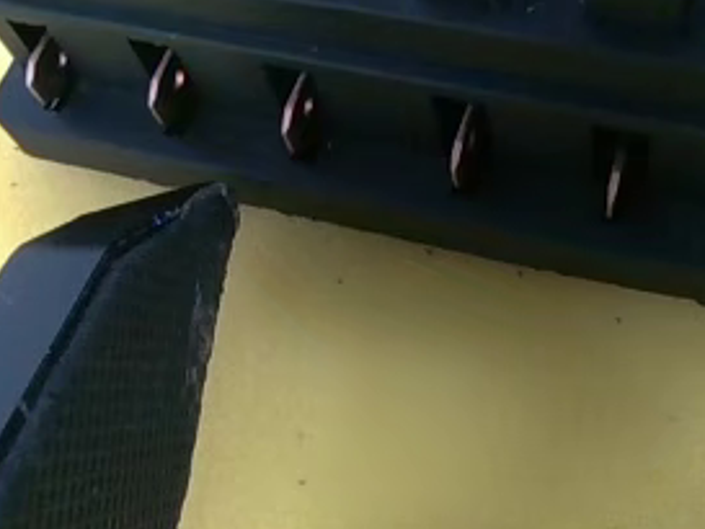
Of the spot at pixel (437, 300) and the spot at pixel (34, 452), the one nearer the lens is the spot at pixel (34, 452).
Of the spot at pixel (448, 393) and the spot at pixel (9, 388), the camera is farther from the spot at pixel (448, 393).
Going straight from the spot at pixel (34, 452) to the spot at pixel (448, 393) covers 4.5 centimeters.
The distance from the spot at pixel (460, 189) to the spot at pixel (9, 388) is 4.8 centimeters.
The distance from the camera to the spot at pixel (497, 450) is 9.7 centimeters.
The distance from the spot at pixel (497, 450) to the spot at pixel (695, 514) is 1.9 centimeters.
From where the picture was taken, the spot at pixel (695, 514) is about 9.1 centimeters away.
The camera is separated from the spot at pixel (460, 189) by 10.0 centimeters.
